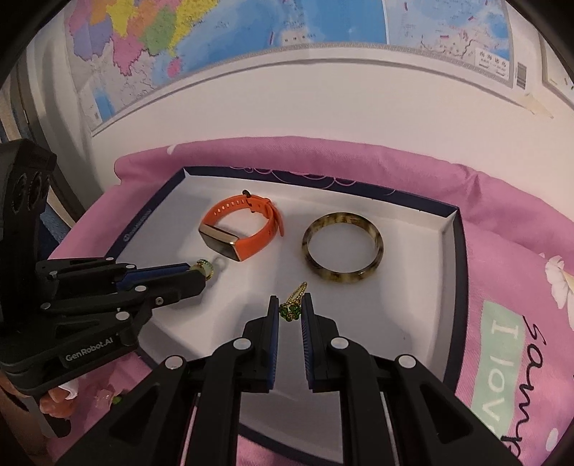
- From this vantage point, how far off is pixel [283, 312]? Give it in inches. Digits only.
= 5.0
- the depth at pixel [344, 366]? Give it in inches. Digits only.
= 2.7
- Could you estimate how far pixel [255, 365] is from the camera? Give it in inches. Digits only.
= 2.8
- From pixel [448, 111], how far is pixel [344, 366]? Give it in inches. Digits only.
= 9.2
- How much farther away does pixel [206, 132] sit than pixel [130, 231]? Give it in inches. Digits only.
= 3.5
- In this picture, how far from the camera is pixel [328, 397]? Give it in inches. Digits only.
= 4.2
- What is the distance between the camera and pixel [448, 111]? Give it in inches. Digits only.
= 5.5
